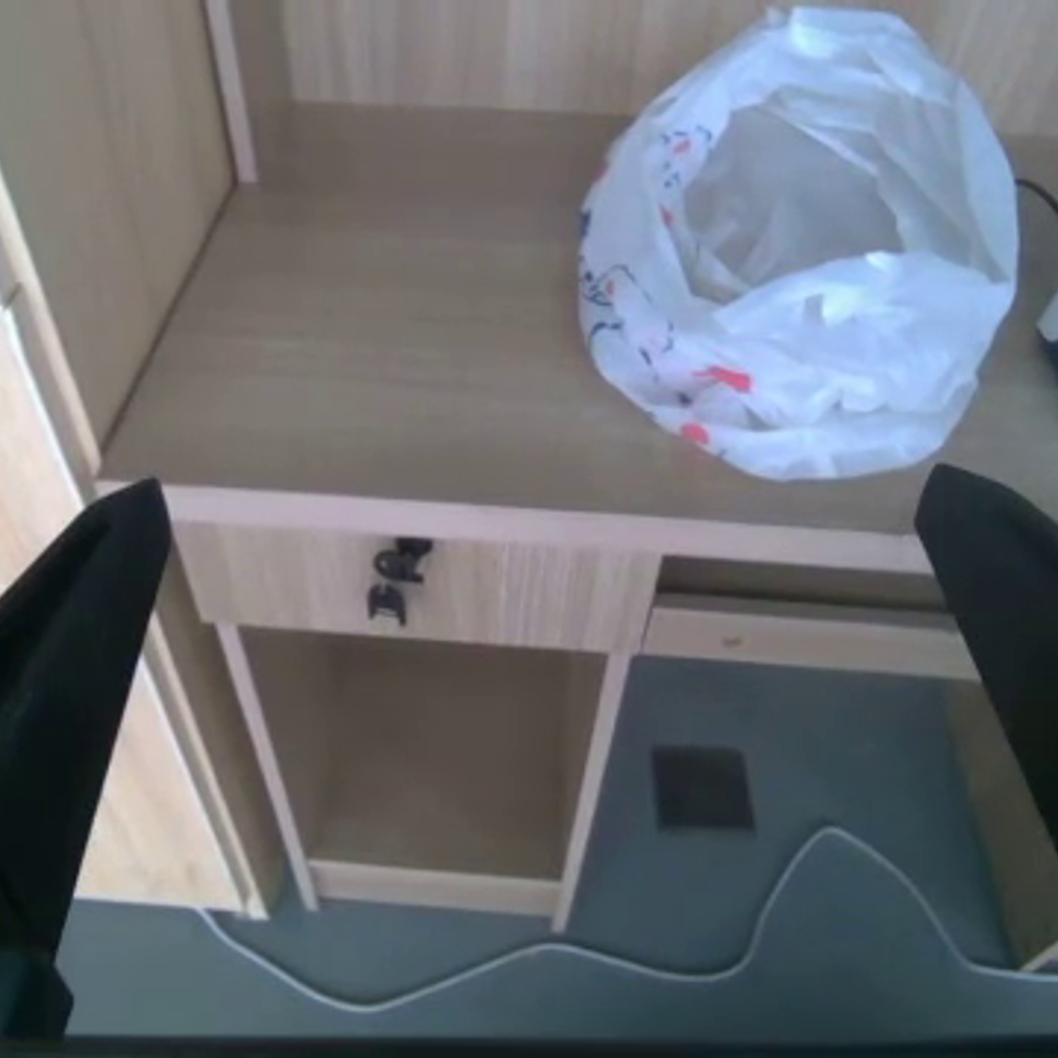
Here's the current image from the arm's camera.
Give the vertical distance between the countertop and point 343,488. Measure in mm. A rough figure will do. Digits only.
0

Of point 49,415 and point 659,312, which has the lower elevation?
point 49,415

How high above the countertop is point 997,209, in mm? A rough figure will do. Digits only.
96

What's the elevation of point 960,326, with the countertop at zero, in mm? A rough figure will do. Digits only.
86

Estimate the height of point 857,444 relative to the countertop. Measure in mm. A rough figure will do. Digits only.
30

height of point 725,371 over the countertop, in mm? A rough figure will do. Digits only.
67

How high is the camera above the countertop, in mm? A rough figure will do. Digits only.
397

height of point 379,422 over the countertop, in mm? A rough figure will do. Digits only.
0

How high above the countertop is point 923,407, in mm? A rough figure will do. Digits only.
49

